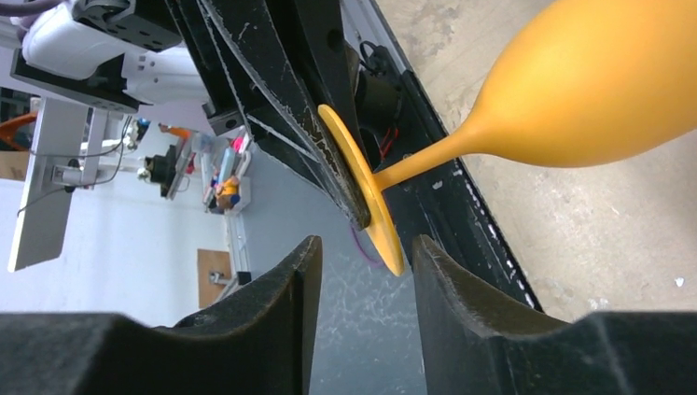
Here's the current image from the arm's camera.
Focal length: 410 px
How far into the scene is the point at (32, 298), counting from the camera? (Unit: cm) The depth is 220.6 cm.
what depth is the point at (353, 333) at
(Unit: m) Around 0.516 m.
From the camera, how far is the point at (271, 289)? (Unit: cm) Close to 9.3 cm.
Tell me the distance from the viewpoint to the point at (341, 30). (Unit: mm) Maybe 169 mm.
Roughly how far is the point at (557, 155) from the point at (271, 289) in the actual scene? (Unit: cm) Roughly 12.8 cm in a straight line.
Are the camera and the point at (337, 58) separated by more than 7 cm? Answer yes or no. Yes.
